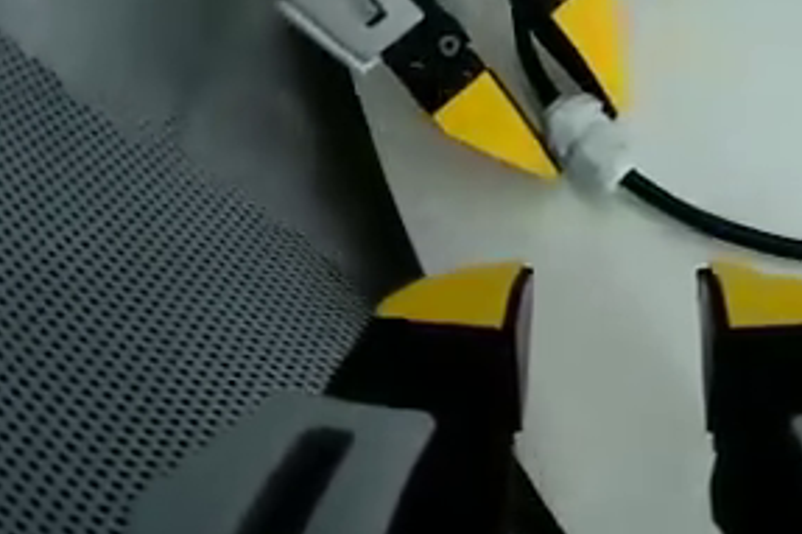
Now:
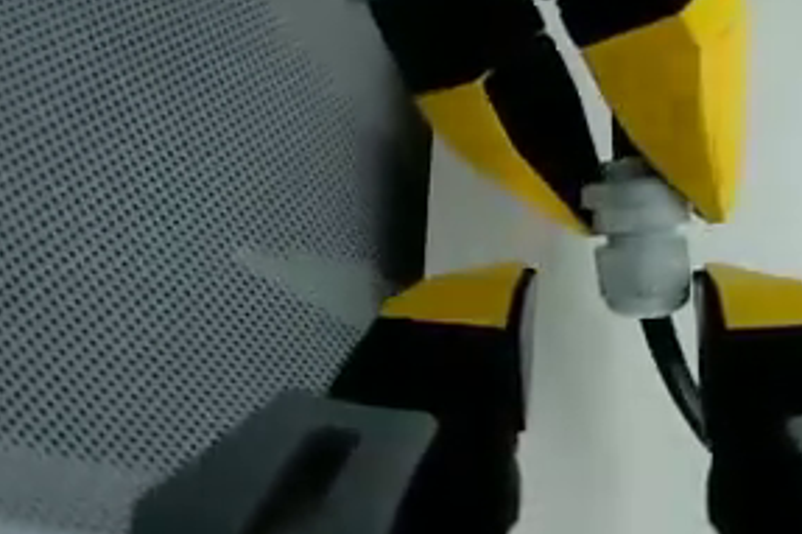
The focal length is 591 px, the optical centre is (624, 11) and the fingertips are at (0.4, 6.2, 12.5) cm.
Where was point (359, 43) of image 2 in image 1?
[260, 134]
